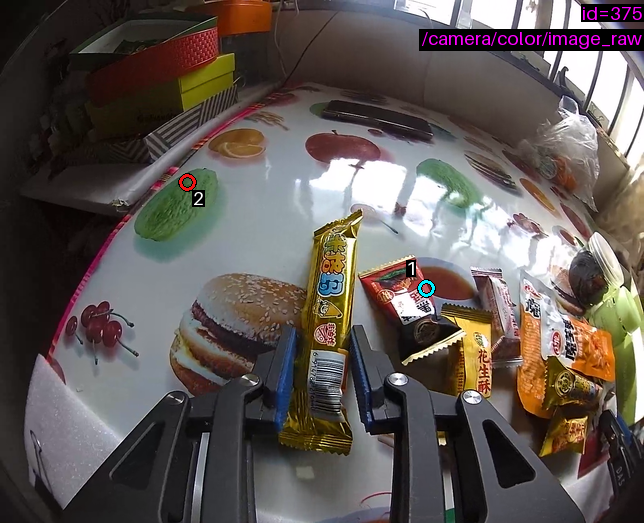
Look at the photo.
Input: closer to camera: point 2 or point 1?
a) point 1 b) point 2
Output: a) point 1
